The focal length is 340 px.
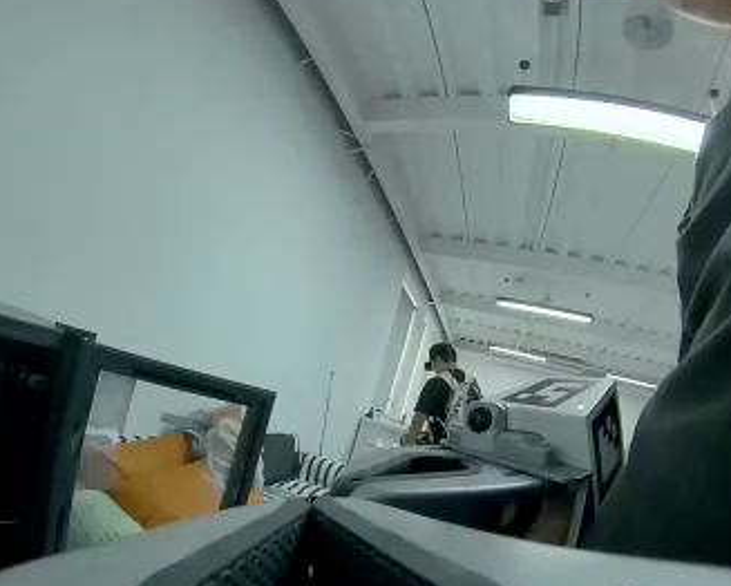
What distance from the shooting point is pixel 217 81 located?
1.26m

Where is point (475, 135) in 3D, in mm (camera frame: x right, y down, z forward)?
(768, -1081, 2249)

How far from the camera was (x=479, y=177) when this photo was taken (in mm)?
2616

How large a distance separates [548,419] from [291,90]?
6.586 ft

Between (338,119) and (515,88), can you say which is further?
(338,119)

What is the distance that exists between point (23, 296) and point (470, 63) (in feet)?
7.57

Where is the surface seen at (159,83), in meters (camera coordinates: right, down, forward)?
(-0.725, -0.809, 1.019)

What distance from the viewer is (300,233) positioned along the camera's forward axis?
190.3cm

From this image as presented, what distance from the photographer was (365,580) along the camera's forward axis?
69 millimetres

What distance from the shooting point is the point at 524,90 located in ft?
4.80

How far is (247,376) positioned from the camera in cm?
159.5

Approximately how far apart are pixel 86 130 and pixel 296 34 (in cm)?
140.1

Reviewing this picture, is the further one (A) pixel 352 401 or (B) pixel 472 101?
(A) pixel 352 401

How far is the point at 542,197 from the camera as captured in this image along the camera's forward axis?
2.60 metres

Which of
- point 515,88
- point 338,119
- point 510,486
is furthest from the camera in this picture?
point 338,119

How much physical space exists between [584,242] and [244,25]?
10.000 ft

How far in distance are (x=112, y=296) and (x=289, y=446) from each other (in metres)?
1.37

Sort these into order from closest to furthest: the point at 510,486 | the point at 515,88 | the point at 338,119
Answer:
the point at 510,486 → the point at 515,88 → the point at 338,119

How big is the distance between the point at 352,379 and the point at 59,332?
2.40 meters

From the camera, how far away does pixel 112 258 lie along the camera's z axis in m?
0.94

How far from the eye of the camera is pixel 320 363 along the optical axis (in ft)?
7.30

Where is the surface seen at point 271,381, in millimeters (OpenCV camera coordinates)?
(-518, 494, 1781)
